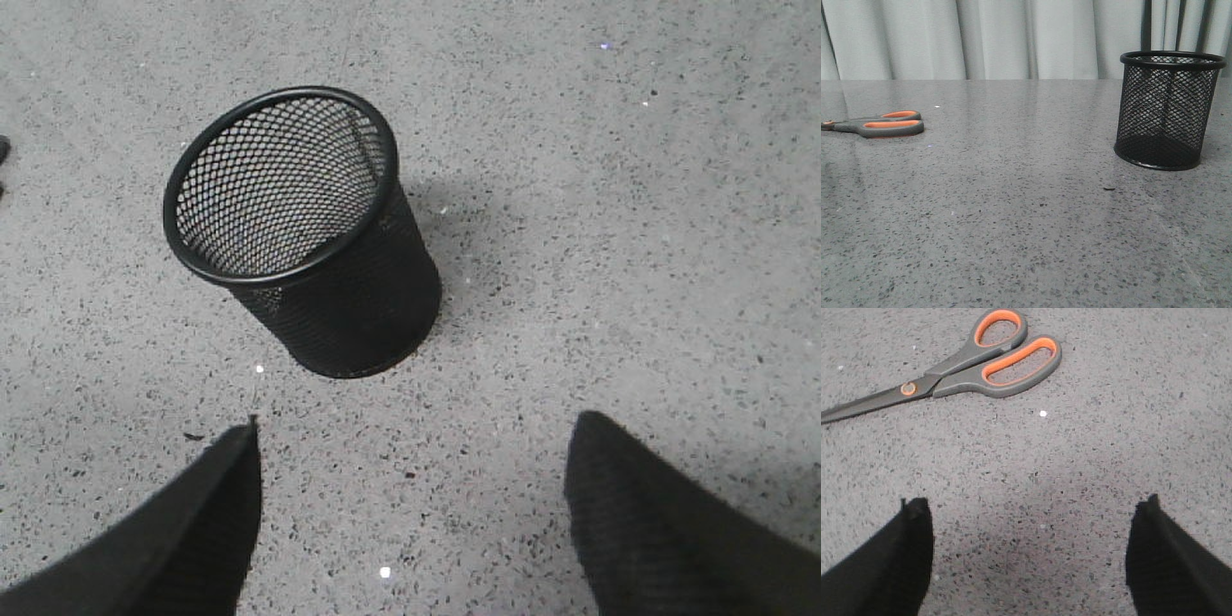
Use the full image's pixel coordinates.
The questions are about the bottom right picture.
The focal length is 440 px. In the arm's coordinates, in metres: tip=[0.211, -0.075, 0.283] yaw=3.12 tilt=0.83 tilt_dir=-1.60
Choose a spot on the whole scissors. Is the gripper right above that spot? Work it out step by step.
Whole scissors: pixel (953, 370)
Where the gripper would land: (1019, 590)
Gap right in the picture ≈ -0.056 m
Gap up in the picture ≈ 0.152 m
Picture right, in the arm's axes = (cos(yaw), sin(yaw)) = (cos(3.12), sin(3.12)) = (-1.000, 0.022)
Picture up, in the arm's axes = (-sin(yaw), cos(yaw)) = (-0.022, -1.000)
Move = gap right · picture right + gap up · picture up = -0.056 · (-1.000, 0.022) + 0.152 · (-0.022, -1.000) = (0.053, -0.153) m
Target = tip + move = (0.211, -0.075) + (0.053, -0.153) = (0.264, -0.228) m
Length of the move = √(0.053² + (-0.153)²) = 0.162 m
Lined up (within 0.02 m)? 0.162 ≥ 0.02, so no
